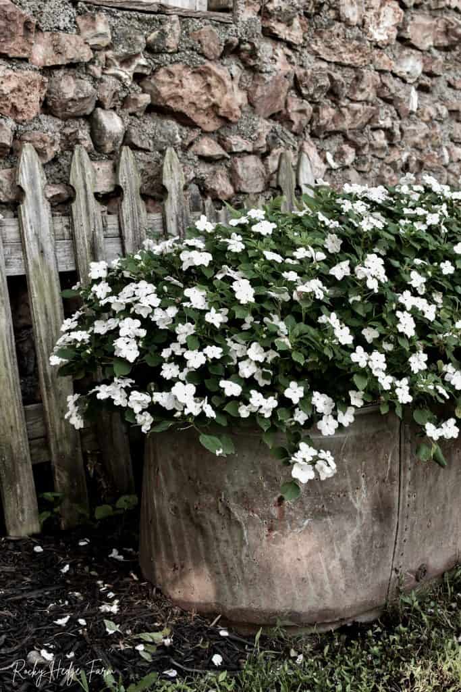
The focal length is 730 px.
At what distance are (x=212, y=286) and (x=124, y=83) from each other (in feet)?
3.48

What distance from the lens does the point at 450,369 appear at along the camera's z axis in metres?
2.13

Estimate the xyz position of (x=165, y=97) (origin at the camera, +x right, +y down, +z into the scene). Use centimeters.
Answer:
(-25, -96, 285)

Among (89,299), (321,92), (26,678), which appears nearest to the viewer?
(26,678)

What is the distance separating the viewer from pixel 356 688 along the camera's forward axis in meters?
2.00

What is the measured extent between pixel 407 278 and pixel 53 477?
1.41 metres

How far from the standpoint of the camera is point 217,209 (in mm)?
3080

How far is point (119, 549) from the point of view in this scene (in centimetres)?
257

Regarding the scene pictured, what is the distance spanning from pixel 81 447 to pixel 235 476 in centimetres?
82

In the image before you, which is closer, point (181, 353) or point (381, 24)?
point (181, 353)

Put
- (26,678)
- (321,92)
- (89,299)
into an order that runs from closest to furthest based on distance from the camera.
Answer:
(26,678), (89,299), (321,92)

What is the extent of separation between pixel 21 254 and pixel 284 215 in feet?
2.96

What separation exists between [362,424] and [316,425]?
0.17 m

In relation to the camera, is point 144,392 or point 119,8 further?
point 119,8

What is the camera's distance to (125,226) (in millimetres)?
2695

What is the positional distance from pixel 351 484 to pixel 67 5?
6.19 feet

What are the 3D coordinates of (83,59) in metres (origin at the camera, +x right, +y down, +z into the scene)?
(-0.52, -1.02, 2.62)

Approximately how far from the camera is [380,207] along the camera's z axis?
2.57 meters

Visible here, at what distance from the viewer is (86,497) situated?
2.67m

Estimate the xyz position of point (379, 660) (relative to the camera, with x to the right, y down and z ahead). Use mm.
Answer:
(424, 894, 2090)

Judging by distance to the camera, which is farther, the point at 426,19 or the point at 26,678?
the point at 426,19

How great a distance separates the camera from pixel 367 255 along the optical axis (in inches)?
86.7

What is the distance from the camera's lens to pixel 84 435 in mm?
2693
